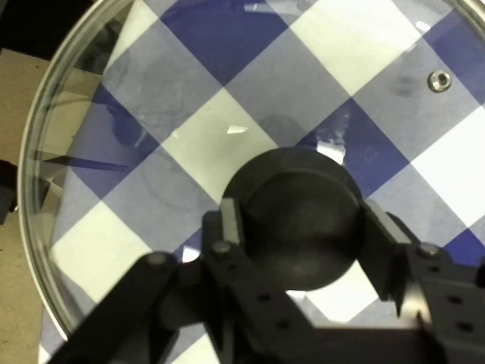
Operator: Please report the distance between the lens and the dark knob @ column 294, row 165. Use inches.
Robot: 6.4 in
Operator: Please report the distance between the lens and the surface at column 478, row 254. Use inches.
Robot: 8.3 in
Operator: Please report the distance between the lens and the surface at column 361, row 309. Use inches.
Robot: 8.7 in
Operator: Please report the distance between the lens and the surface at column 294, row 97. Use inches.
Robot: 7.8 in
